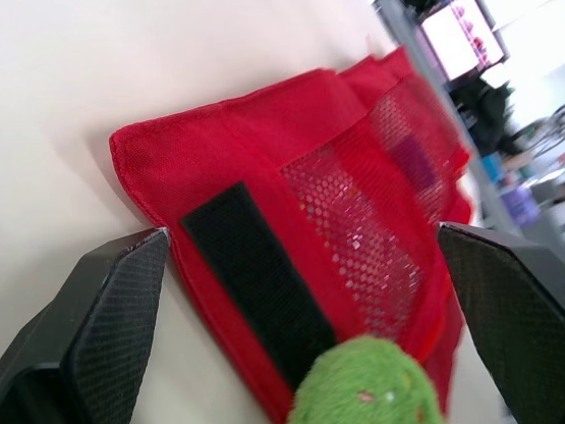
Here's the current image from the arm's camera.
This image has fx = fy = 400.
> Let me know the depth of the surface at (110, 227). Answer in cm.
9.3 cm.
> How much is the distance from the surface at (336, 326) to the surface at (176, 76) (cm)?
9.7 cm.
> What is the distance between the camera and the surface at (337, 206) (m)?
0.164 m.
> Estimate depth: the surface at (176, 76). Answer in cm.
13.2 cm.
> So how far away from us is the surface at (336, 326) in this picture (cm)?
12.8 cm.
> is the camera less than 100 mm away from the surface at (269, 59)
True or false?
False.
